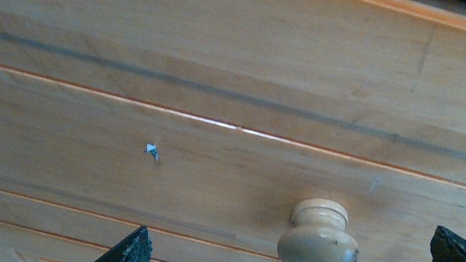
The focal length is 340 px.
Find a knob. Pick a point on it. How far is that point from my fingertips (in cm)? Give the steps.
Where the fingertips would meet: pixel (283, 234), depth: about 10.0 cm
Knob: pixel (318, 248), depth: about 10.1 cm
Ahead = object depth - fingertip depth = 10.1 - 10.0 = 0.1 cm
Right of the fingertips: about 1.0 cm
Down from the fingertips: about 0.4 cm
Total distance = sqrt(ahead^2 + right^2 + down^2) = sqrt(0.1^2 + 1.0^2 + 0.4^2) = 1.1 cm
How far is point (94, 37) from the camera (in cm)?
8.0
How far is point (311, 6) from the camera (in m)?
0.067
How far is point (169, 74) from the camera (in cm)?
8.5
